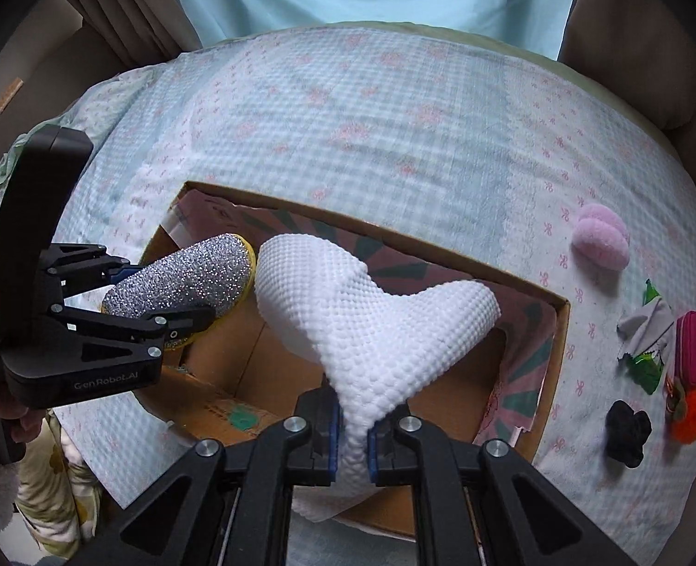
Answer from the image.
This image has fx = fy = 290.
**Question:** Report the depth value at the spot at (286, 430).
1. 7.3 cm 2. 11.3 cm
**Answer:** 1

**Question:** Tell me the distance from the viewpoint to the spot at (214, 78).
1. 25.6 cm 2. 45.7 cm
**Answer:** 2

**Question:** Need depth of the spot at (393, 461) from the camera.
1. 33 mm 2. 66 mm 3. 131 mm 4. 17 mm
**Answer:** 2

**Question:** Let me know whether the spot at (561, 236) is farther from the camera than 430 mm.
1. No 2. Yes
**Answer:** 1

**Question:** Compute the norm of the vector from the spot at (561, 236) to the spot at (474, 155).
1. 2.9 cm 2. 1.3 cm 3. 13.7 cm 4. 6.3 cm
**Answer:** 3

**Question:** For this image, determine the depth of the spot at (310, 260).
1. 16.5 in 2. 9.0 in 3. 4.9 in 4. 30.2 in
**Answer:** 3

